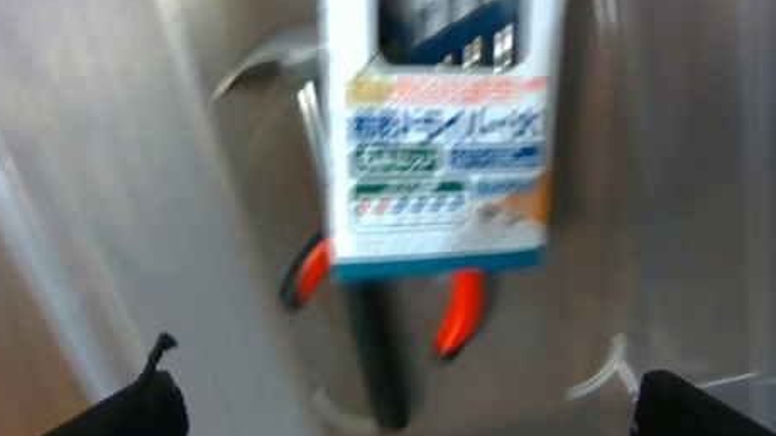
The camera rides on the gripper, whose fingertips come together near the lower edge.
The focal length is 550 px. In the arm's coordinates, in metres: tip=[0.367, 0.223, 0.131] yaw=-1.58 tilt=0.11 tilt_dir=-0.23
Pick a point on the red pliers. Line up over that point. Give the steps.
Red pliers: at (311, 266)
Where the gripper would land: (400, 227)
Error right in the picture ≈ -0.037 m
Error up in the picture ≈ -0.029 m
Picture right, in the arm's axes = (cos(yaw), sin(yaw)) = (cos(-1.58), sin(-1.58)) = (-0.009, -1.000)
Picture up, in the arm's axes = (-sin(yaw), cos(yaw)) = (1.000, -0.009)
Move = error right * picture right + error up * picture up = -0.037 * (-0.009, -1.000) + (-0.029) * (1.000, -0.009) = (-0.029, 0.037) m
Target = tip + move = (0.367, 0.223) + (-0.029, 0.037) = (0.338, 0.260) m
Length of the move = sqrt((-0.029)^2 + 0.037^2) = 0.047 m
Lined up before moving (within 0.02 m)? 0.047 >= 0.02, so no
